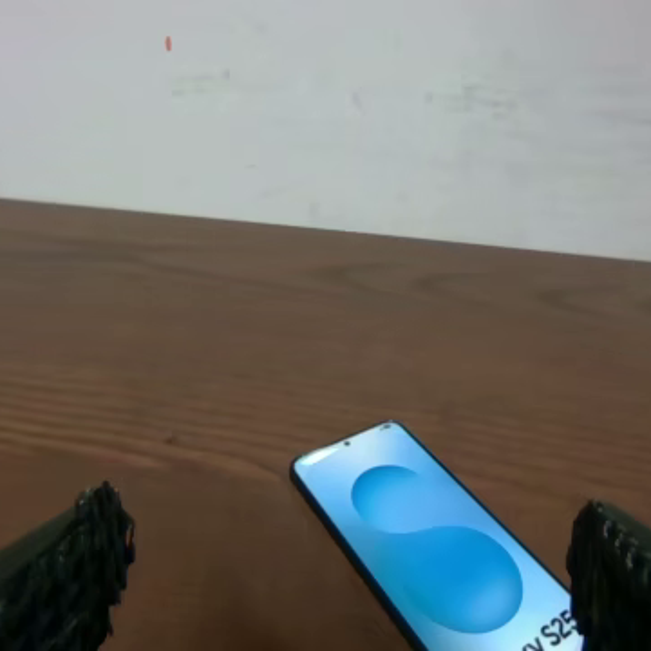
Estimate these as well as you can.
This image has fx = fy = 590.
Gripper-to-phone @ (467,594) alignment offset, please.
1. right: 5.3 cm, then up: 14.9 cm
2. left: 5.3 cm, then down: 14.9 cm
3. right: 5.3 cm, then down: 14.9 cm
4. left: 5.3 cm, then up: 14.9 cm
3
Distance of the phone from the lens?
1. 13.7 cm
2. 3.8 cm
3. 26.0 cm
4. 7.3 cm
3
